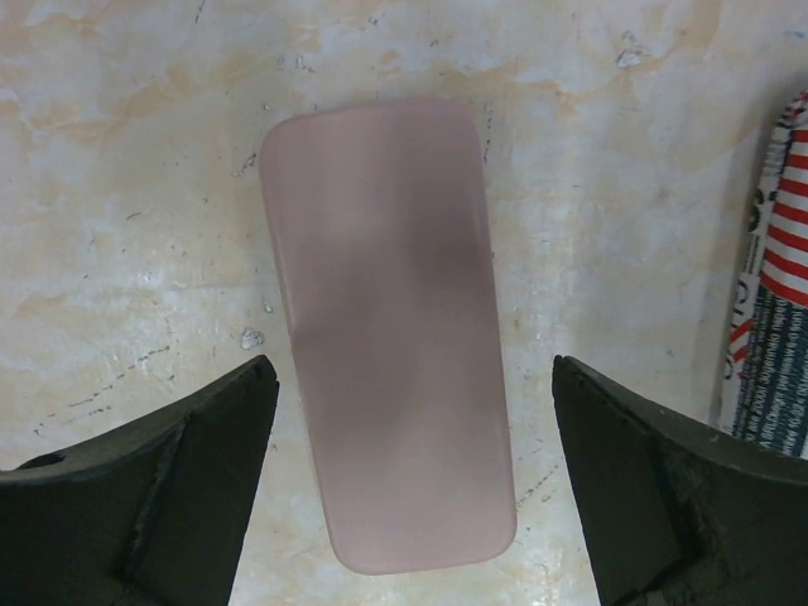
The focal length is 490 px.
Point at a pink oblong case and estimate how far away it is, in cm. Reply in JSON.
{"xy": [374, 188], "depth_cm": 15.1}
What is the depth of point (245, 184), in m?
0.178
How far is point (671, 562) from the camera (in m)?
0.079
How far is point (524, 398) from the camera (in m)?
0.197
